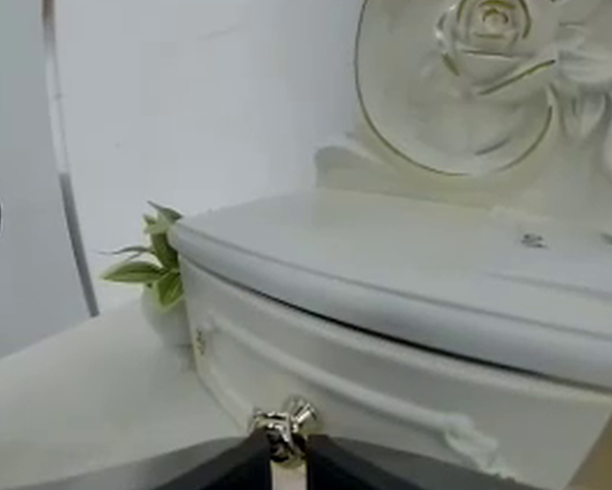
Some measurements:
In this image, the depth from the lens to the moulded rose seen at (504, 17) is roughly 14 cm.
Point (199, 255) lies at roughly 13 cm from the camera.
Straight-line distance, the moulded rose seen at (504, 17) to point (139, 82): 52 cm.
